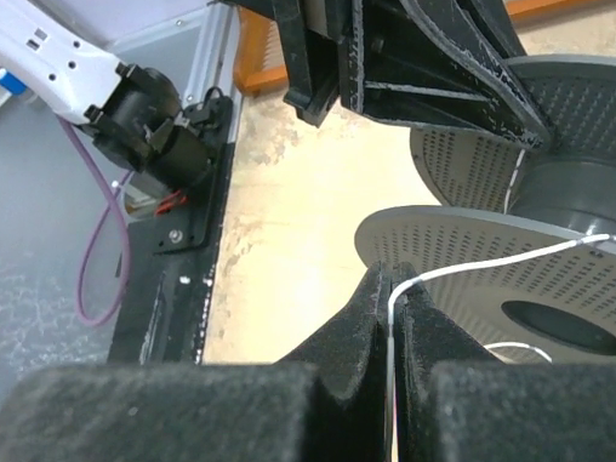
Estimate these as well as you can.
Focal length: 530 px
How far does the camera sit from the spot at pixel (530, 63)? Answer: 17.5 cm
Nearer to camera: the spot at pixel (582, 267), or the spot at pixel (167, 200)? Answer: the spot at pixel (582, 267)
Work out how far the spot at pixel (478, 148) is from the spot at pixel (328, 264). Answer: 27.0 cm
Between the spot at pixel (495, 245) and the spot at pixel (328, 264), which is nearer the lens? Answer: the spot at pixel (495, 245)
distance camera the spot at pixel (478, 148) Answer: 23.5 cm
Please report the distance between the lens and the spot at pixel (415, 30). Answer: 17.8 cm
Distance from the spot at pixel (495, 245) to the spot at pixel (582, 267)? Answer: 3.0 cm
